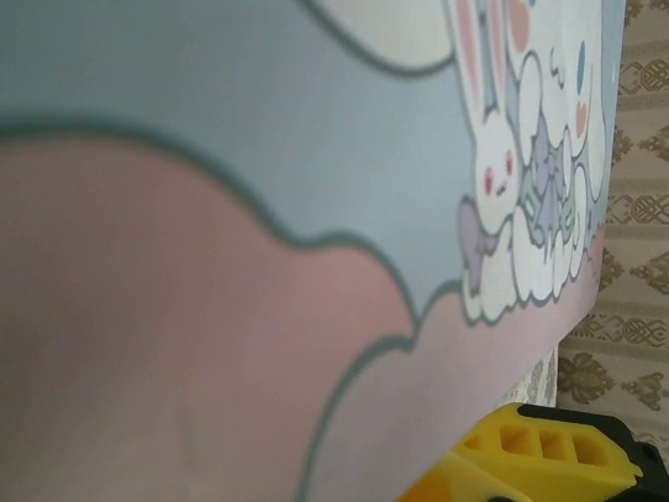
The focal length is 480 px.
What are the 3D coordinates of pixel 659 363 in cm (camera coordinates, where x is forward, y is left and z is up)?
(54.1, -36.8, -12.7)

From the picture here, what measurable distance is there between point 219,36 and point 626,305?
62.3 cm

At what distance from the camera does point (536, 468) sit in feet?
0.472

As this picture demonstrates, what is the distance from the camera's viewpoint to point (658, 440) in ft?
1.806

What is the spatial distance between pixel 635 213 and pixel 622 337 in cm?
14.3

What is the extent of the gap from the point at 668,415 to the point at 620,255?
18.9 centimetres

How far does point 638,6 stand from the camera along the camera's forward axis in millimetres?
515

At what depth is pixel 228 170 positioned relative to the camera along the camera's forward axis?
0.134ft

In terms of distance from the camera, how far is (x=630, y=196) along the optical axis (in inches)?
21.23

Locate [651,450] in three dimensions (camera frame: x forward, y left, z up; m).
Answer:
(0.165, -0.110, -0.069)

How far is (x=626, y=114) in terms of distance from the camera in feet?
1.748

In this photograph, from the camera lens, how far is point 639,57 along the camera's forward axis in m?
0.519

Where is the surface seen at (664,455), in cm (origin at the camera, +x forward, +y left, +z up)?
(54.8, -38.1, -23.7)

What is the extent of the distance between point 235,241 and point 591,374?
64.7 centimetres

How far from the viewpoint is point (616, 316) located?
22.02 inches

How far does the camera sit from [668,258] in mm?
526
